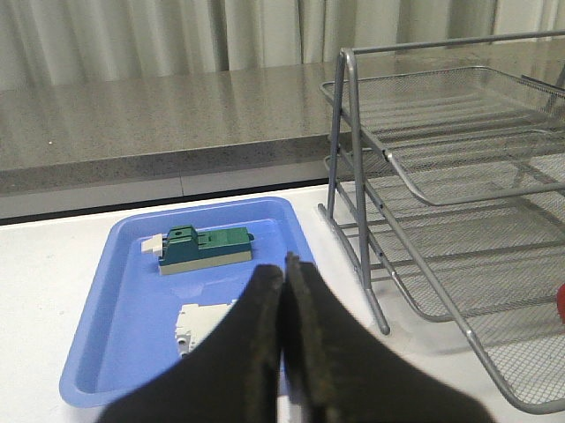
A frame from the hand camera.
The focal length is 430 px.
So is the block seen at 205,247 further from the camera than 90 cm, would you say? no
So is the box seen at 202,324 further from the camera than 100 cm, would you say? no
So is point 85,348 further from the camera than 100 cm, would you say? no
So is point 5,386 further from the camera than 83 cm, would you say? no
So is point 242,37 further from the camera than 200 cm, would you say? no
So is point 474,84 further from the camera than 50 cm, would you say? yes
